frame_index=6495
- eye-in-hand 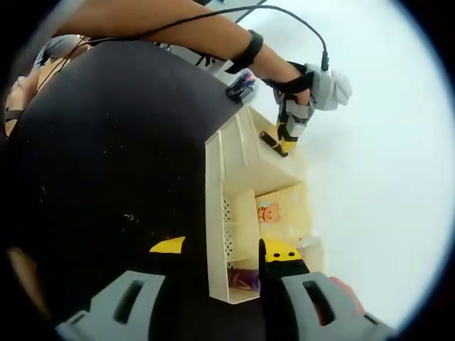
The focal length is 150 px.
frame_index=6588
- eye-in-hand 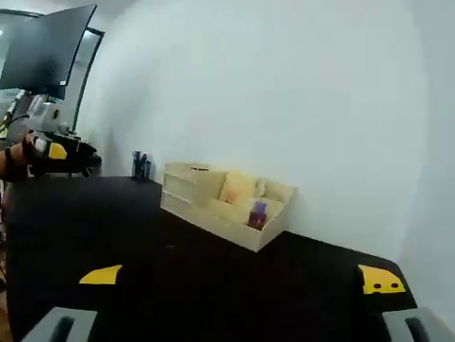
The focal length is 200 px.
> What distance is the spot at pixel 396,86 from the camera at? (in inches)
The camera is 15.9 inches from the spot at pixel 396,86.
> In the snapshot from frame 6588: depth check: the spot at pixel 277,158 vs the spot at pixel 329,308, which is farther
The farther one is the spot at pixel 277,158.
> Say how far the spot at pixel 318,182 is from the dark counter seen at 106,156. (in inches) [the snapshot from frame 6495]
Around 17.6 inches.
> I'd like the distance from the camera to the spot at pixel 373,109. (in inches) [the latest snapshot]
Looks like 17.8 inches.
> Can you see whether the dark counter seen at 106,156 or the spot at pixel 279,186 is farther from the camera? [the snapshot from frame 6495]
It's the spot at pixel 279,186.
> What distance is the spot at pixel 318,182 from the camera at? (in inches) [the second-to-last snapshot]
Somewhere near 12.6 inches.
